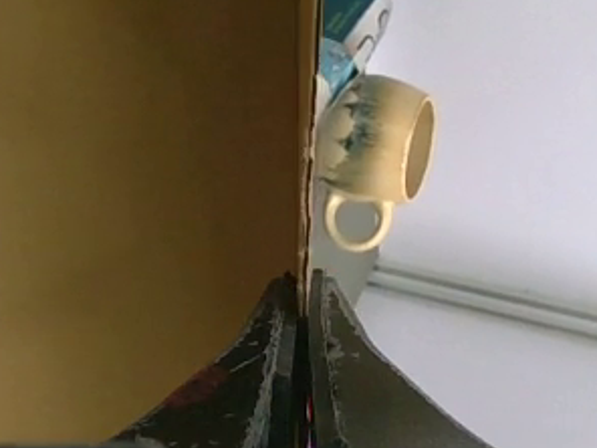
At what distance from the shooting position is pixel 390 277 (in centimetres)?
94.8

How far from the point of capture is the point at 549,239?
824mm

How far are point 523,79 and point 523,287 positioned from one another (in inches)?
11.09

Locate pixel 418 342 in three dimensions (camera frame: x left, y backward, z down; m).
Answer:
(-0.135, -0.894, 0.132)

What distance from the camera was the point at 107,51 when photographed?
181 millimetres

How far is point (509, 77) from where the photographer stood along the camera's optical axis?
2.314ft

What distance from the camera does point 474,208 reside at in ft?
2.739

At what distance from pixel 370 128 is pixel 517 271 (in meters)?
0.376

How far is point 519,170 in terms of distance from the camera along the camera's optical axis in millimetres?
776

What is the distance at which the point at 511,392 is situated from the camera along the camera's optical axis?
833 millimetres

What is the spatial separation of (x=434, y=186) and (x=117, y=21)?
68.2 cm

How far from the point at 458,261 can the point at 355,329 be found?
2.661 feet

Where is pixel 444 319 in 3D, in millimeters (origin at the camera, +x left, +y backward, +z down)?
(-168, -912, 109)

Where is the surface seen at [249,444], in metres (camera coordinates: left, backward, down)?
(0.004, -0.074, 0.020)

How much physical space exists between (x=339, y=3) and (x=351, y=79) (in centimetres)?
6.7

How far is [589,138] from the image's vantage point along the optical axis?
71.8 cm

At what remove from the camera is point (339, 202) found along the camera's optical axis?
2.032ft
